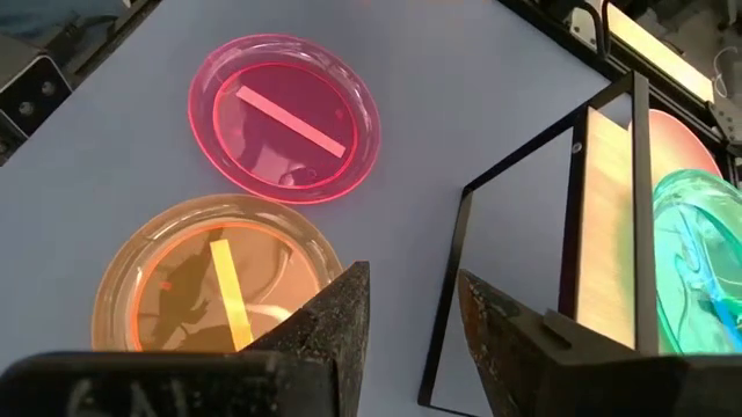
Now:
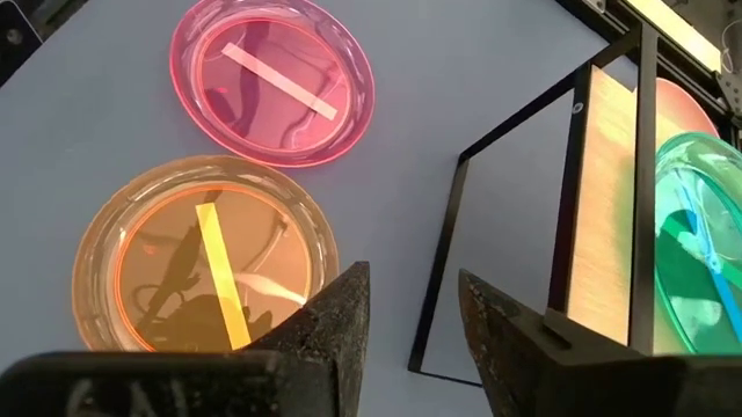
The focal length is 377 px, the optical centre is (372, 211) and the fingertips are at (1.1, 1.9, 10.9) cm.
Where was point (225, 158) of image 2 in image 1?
[240, 196]
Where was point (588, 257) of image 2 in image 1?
[593, 294]
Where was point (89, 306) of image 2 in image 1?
[107, 343]
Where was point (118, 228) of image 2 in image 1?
[136, 268]
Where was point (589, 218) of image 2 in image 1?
[592, 254]
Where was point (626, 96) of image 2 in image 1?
[622, 135]
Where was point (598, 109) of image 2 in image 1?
[596, 149]
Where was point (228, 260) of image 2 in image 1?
[241, 294]
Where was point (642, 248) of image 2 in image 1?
[645, 282]
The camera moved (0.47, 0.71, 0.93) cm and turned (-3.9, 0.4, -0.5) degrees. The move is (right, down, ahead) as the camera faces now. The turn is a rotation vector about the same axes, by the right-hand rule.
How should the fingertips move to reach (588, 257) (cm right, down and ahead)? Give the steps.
Same point in image 1: (593, 294)
Lens distortion: small
With the camera's turn undone = (593, 294) rotated by (3.9, -0.4, 0.5) degrees = (586, 269)
Parallax in y = 269 - 257 = 12 px
Pixels from centre = 269 - 211 = 58 px
Depth = (focal length × move down - pixels from centre × move ahead) / parallax = (377 × 0.71 - 58 × 0.93) / 12 = (267.67 - 53.94) / 12 = 213.73 / 12 = 17.8 cm
Right of the camera = (x - centre x) × depth / focal length = (588 - 372) × 17.8 / 377 = 10.2 cm
Down from the camera = (y - centre y) × depth / focal length = (257 - 211) × 17.8 / 377 = 2.2 cm
From the fingertips = (right, down, depth) - fingertips = (10.2, 2.2, 17.8) - (1.1, 1.9, 10.9) = (9.1, 0.3, 6.9) cm
Is that point where the fingertips would close? no
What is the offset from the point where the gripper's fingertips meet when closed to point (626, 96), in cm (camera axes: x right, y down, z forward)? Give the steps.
Same point in image 1: (622, 135)
Lens distortion: small
With the camera's turn undone = (622, 135) rotated by (3.9, -0.4, 0.5) degrees = (623, 111)
Parallax in y = 111 - 96 = 15 px
Pixels from centre = 111 - 211 = -100 px
Depth = (focal length × move down - pixels from centre × move ahead) / parallax = (377 × 0.71 - (-100) × 0.93) / 15 = (267.67 - (-93)) / 15 = 360.67 / 15 = 24.0 cm
Right of the camera ≈ 16.3 cm
Down from the camera ≈ -7.4 cm
From the fingertips = (right, down, depth) - fingertips = (16.3, -7.4, 24.0) - (1.1, 1.9, 10.9) = (15.2, -9.3, 13.1) cm
Is that point where the fingertips would close? no
